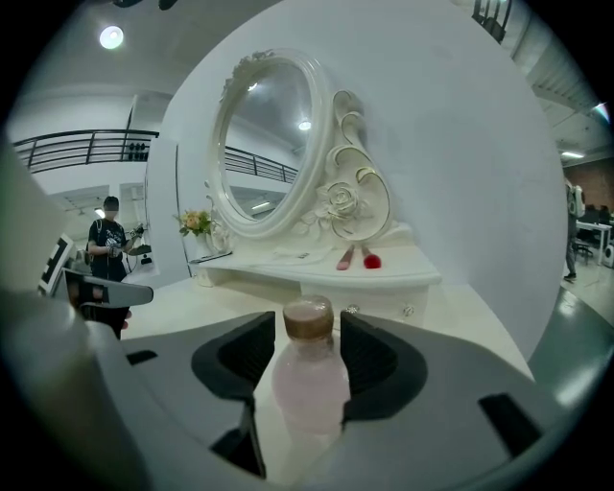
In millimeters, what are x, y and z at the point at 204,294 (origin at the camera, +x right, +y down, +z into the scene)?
(-309, 156, 371)

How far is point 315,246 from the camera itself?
31.4 centimetres

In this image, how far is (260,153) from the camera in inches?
15.65

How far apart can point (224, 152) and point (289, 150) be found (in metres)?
0.35

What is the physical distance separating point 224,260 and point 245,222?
0.13 m

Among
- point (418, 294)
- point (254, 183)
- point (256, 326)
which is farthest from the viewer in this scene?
point (254, 183)

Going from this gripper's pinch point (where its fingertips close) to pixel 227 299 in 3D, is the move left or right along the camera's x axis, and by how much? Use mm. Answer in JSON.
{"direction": "left", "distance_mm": 195}

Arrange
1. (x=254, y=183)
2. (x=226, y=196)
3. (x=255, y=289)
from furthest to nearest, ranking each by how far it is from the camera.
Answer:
(x=226, y=196) > (x=254, y=183) > (x=255, y=289)

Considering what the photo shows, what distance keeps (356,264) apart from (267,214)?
11.99 inches

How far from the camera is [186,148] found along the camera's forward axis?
74.8 centimetres

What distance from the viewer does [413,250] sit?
19.1cm

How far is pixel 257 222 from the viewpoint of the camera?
389 millimetres

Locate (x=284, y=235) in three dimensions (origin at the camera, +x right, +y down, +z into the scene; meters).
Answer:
(-0.056, -0.020, 0.355)

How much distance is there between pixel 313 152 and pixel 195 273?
1.811 feet

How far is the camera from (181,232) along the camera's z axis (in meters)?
0.55

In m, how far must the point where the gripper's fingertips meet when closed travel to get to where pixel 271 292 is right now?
0.26

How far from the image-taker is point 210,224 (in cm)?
55.4

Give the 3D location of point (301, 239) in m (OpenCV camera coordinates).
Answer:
(-0.012, -0.010, 0.333)

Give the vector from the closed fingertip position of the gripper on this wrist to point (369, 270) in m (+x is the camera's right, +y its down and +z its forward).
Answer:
(0.076, -0.023, 0.044)

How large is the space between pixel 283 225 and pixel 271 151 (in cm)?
23.2

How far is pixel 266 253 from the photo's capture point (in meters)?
0.39

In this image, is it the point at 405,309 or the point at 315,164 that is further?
the point at 315,164

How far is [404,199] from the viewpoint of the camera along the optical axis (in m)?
0.23

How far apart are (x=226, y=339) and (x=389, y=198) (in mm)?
267

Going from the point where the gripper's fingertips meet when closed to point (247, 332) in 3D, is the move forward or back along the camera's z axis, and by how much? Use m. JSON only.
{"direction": "back", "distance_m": 0.039}

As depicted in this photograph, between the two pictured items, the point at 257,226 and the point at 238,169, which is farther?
the point at 238,169

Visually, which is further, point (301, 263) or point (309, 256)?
point (309, 256)
